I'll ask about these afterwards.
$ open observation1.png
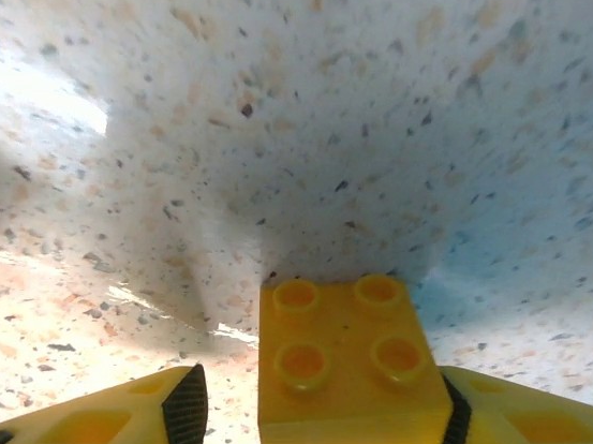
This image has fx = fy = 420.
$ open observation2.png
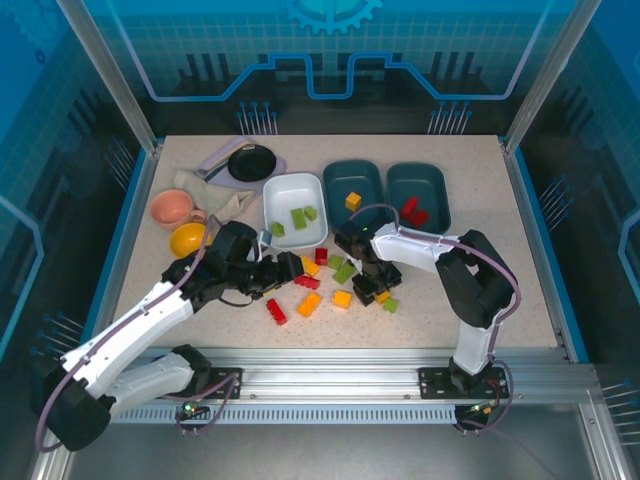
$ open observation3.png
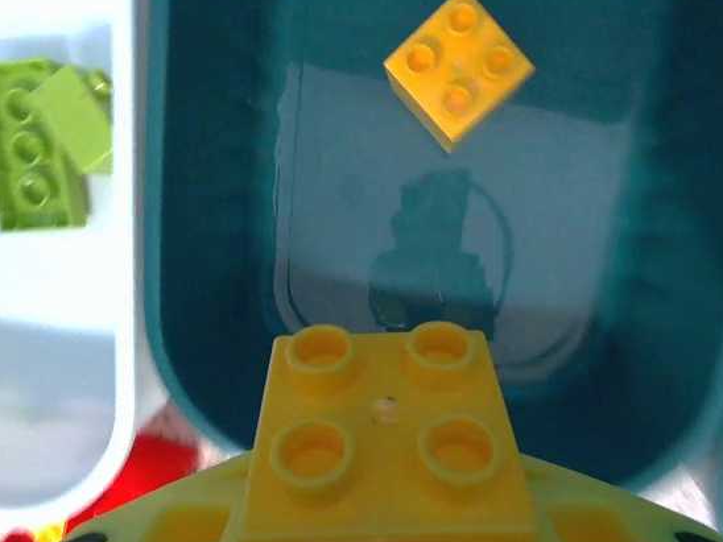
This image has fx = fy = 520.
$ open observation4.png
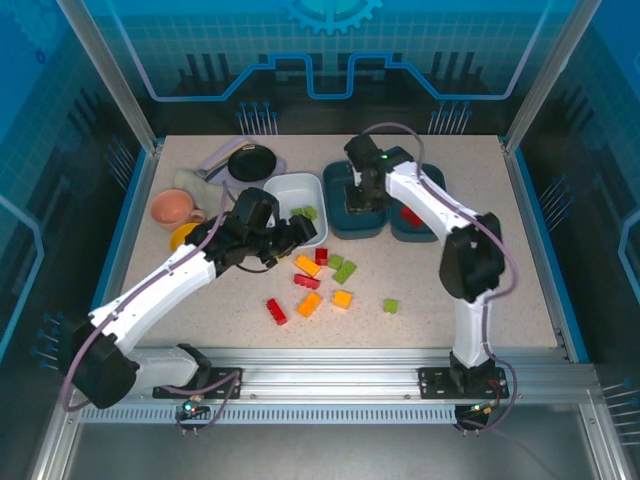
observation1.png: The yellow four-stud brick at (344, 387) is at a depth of 0.072 m.
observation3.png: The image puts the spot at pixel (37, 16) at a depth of 0.209 m.
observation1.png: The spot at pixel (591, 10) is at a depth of 0.064 m.
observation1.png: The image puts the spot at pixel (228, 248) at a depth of 0.085 m.
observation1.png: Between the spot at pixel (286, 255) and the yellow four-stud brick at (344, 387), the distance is 0.028 m.
